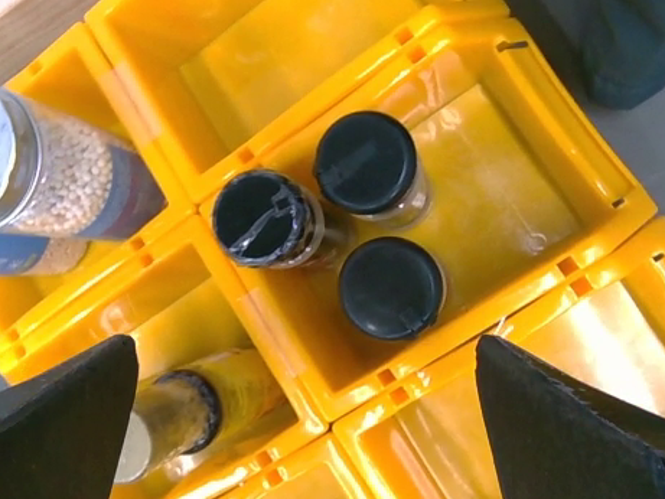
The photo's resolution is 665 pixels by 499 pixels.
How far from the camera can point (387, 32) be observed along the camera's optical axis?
33.1 cm

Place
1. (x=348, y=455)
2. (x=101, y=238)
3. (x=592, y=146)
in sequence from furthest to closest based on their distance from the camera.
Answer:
(x=101, y=238) > (x=592, y=146) > (x=348, y=455)

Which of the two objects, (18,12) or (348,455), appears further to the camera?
(18,12)

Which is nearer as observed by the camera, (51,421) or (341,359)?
(51,421)

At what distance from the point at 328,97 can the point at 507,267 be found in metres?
0.135

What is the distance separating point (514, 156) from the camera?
31.2 cm

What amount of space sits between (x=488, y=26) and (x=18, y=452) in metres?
0.260

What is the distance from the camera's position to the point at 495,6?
28.0 centimetres

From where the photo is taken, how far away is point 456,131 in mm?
319

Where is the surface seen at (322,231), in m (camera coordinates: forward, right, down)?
(0.259, -0.005, -0.008)

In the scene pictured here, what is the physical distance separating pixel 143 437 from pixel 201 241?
4.14 inches

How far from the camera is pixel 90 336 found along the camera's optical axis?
0.312 metres

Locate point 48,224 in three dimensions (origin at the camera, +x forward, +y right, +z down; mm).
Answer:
(249, -127, -11)

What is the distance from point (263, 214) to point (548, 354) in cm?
17.7

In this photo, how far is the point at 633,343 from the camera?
29.4 cm

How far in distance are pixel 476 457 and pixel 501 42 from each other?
0.710 feet

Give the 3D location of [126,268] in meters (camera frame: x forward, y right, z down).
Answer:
(0.277, -0.102, 0.010)

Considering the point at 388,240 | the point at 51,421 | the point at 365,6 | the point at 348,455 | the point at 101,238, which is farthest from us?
the point at 365,6

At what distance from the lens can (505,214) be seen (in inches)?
12.26

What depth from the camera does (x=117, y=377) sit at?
0.131 metres

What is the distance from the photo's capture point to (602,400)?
99 mm

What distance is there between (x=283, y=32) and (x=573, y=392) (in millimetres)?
299

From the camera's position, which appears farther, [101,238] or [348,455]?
[101,238]
